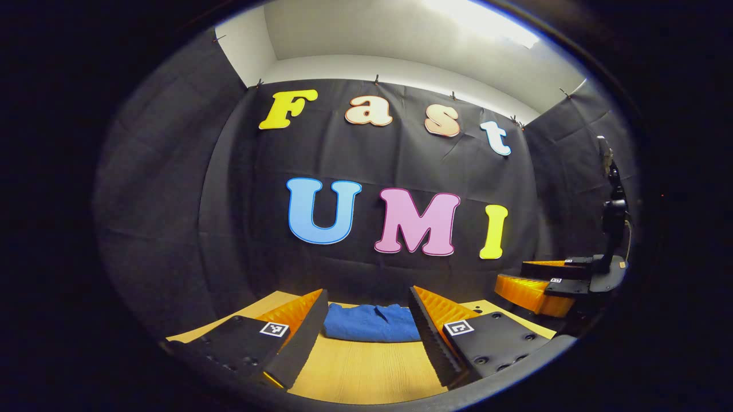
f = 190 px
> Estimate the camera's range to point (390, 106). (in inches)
29.3 inches
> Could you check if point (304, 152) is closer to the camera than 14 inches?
no
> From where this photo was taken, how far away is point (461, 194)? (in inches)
29.0 inches
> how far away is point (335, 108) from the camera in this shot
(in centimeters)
77.4 centimeters
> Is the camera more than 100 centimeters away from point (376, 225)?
no
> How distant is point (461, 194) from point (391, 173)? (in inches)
13.2 inches
